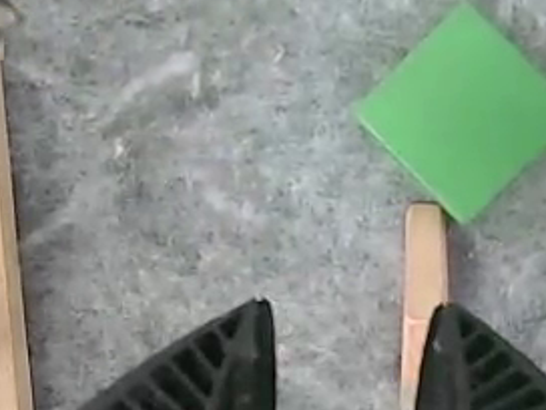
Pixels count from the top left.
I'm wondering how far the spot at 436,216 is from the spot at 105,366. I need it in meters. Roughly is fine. Roughly 0.08 m.
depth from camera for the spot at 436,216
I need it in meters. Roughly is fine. Close to 0.20 m.
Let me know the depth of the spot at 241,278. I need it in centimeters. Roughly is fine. Its depth is about 21 cm.
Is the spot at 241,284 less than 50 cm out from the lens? yes
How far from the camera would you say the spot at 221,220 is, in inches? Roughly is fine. Approximately 8 in.
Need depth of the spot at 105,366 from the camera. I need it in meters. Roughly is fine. The spot at 105,366 sits about 0.21 m away.
